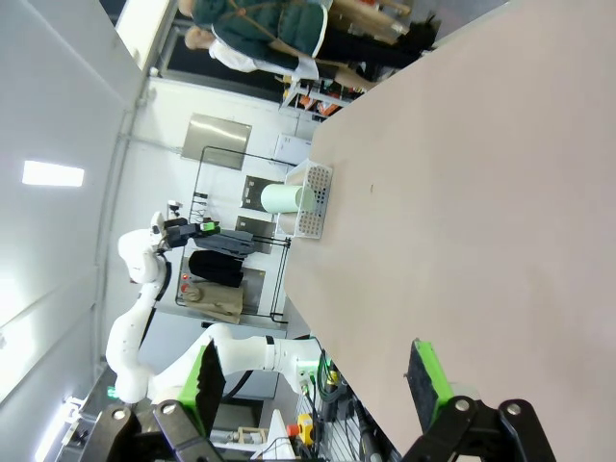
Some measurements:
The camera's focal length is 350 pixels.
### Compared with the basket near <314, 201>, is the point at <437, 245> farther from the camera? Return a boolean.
false

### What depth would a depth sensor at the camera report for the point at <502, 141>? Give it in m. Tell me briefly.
The depth is 0.34 m.

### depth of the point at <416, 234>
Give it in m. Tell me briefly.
0.48 m, roughly.

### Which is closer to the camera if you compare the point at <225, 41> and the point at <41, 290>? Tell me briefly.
The point at <225, 41> is closest.

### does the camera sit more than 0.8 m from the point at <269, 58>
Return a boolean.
true

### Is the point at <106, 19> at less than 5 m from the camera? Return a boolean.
true

